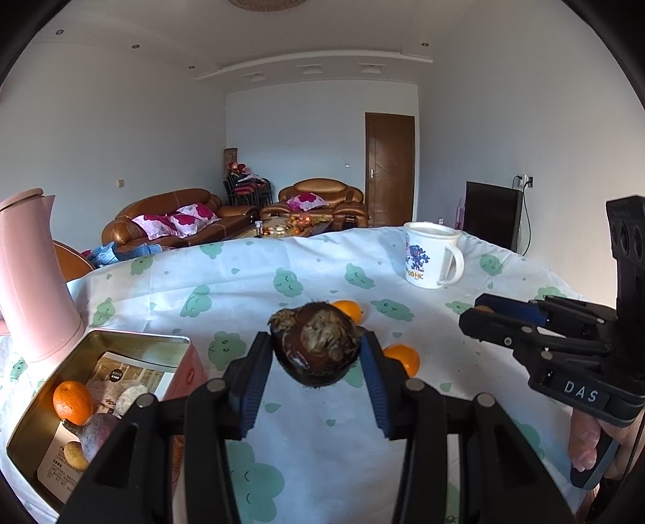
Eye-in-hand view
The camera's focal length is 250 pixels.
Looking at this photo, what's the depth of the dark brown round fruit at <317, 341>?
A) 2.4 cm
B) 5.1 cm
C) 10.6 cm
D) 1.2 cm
C)

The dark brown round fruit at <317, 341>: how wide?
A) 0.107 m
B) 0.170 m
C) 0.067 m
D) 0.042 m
D)

